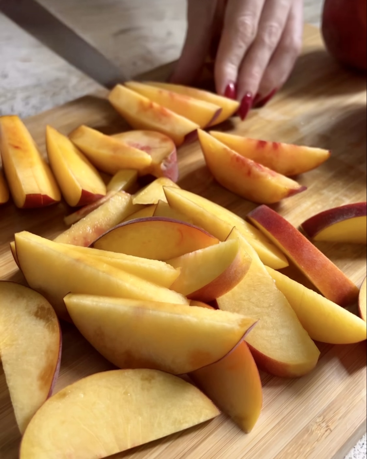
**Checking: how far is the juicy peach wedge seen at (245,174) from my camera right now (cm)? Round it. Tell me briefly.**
32 centimeters from the camera.

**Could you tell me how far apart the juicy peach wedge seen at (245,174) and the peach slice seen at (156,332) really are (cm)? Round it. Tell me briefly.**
Roughly 11 centimeters.

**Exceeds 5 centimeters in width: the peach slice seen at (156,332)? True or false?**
False.

